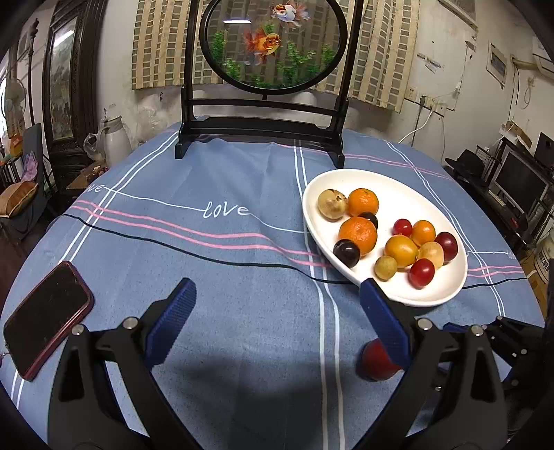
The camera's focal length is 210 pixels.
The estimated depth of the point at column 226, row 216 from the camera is 25.2 cm.
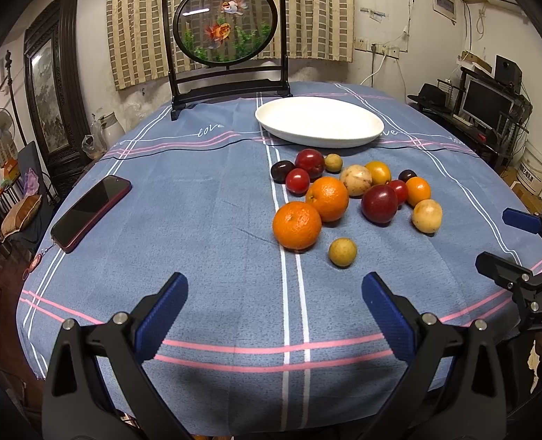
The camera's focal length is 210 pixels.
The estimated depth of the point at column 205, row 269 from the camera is 18.4 cm.
